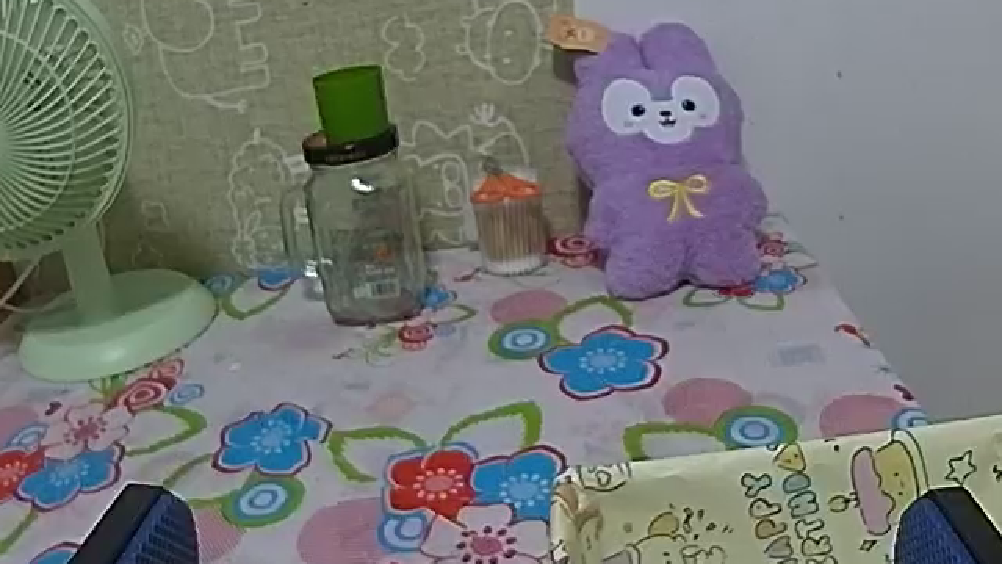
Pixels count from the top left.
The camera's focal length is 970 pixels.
Let me know the depth of the yellow patterned box at [755, 536]. Measure in mm. 357mm
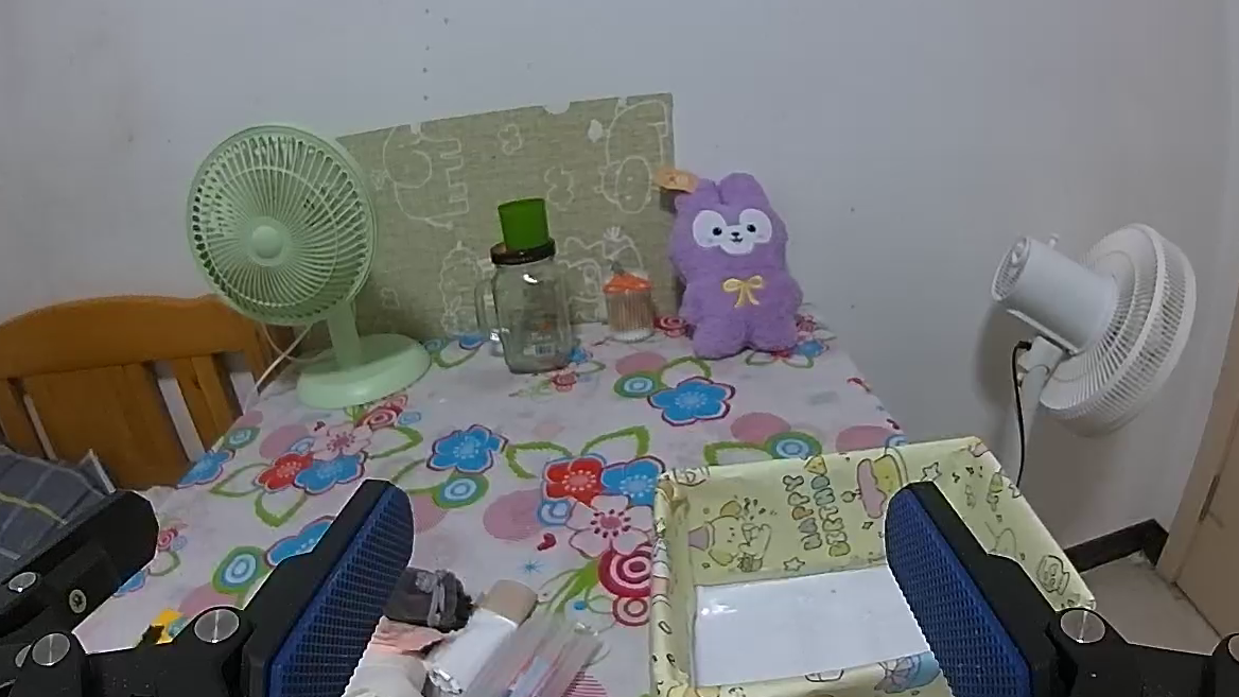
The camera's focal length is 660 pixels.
Let me know the depth of the green desk fan at [278, 204]. Measure in mm. 556mm
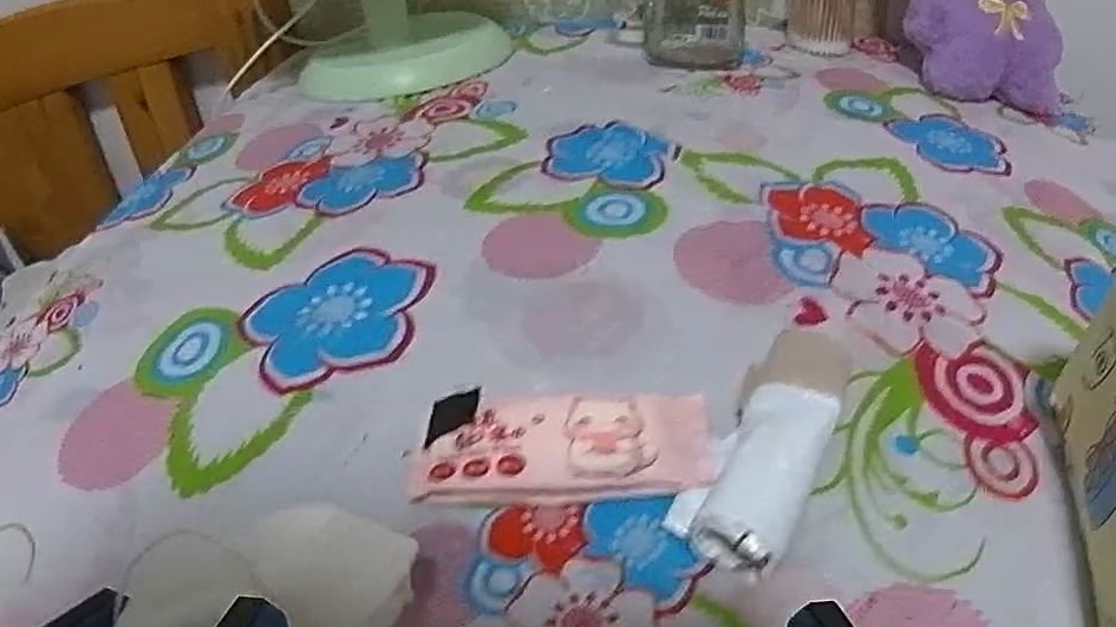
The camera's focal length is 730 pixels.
Let me know the depth of the pink tissue pack at [517, 445]. Measure in mm. 221mm
